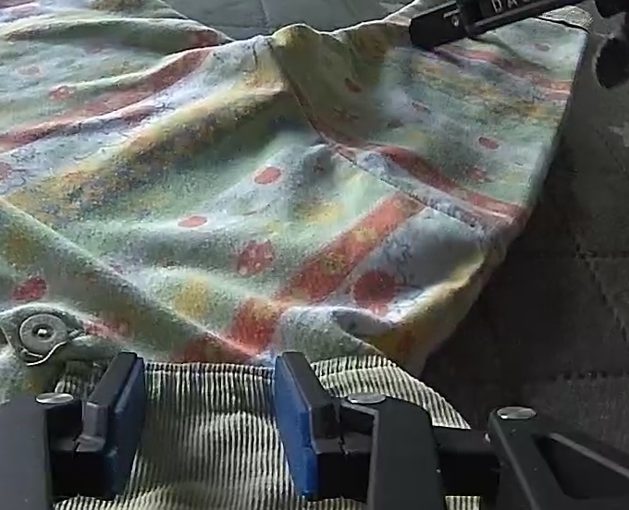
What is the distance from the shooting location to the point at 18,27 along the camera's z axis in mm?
305

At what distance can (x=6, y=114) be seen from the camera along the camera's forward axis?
0.257 m

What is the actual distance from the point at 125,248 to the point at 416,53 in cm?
20.5

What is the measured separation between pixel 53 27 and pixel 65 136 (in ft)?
0.302

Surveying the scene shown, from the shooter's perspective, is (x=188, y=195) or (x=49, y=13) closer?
(x=188, y=195)

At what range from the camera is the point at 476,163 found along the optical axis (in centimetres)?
27.6

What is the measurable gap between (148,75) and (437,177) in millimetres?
130

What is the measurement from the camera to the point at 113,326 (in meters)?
0.178

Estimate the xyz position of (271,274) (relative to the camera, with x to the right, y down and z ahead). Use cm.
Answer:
(-1.3, 0.6, 20.7)

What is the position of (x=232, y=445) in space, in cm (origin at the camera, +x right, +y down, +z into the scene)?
(-1.9, 4.6, 16.2)

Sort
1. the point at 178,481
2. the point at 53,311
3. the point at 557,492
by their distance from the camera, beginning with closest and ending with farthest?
the point at 557,492
the point at 178,481
the point at 53,311

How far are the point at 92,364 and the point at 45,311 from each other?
0.067 feet

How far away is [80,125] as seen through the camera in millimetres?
254

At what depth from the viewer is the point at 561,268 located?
0.243m

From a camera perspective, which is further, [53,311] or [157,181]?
[157,181]

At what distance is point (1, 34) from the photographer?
0.301 metres

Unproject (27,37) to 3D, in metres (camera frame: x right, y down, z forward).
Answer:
(-0.138, -0.106, 0.301)

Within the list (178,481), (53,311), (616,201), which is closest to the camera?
(178,481)

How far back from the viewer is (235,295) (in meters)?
0.196

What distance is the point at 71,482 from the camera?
0.314 ft

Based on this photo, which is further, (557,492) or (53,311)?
(53,311)

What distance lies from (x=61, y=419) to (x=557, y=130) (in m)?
0.266

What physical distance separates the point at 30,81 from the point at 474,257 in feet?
0.655
